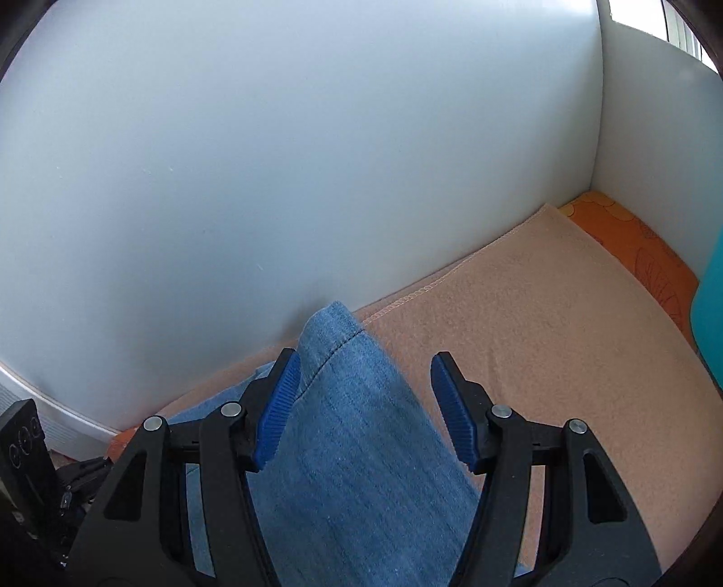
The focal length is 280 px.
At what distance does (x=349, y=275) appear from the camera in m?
0.196

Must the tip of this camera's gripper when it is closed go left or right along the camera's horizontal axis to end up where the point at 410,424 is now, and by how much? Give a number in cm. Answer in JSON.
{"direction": "right", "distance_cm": 2.5}

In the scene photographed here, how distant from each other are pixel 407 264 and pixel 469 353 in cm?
8.2

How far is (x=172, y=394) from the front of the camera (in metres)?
0.203

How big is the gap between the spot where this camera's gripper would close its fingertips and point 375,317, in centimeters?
8.2

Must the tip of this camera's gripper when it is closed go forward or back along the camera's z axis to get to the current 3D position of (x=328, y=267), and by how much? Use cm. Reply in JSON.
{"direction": "forward", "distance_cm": 5.5}

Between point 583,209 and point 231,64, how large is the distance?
12.76 inches

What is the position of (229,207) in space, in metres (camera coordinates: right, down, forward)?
(-0.069, -0.040, 0.129)

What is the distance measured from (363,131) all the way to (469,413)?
13.7cm

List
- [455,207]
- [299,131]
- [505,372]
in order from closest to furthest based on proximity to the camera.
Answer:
[299,131] < [505,372] < [455,207]

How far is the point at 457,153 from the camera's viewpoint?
16.1cm

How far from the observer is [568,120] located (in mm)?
171

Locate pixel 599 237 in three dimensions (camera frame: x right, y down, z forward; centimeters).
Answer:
(22.7, -4.6, 19.2)

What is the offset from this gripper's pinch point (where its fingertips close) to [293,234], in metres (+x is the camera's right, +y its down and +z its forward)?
(-0.041, -0.066, 0.028)

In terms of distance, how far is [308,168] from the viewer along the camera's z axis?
0.134 m

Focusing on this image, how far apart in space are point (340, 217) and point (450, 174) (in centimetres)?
8.0

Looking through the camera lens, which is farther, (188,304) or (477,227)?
(477,227)

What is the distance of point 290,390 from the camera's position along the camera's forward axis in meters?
0.104

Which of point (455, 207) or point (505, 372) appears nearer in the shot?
point (505, 372)

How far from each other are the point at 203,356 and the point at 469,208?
0.238 meters

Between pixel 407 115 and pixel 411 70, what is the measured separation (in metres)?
0.028

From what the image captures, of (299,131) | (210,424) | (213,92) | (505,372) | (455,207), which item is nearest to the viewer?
(210,424)

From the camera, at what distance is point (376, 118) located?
12.8 centimetres

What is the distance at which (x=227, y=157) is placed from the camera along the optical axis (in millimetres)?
112

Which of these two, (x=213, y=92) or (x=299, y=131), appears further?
(x=299, y=131)

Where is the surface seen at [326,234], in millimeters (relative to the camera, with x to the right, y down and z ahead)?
(-22, -31, 166)

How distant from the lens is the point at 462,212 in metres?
0.197
